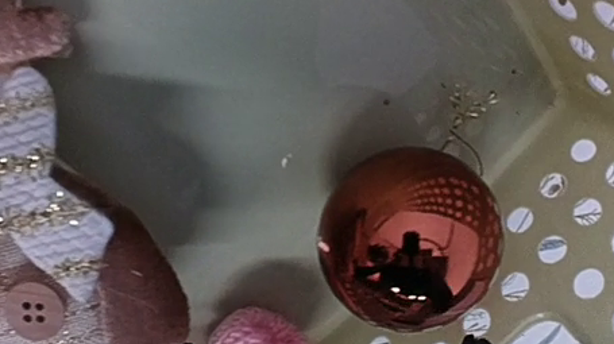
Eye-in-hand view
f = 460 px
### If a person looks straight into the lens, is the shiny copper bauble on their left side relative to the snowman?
yes

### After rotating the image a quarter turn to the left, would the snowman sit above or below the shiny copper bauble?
below

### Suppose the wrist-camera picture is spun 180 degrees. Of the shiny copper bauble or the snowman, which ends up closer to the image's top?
the snowman

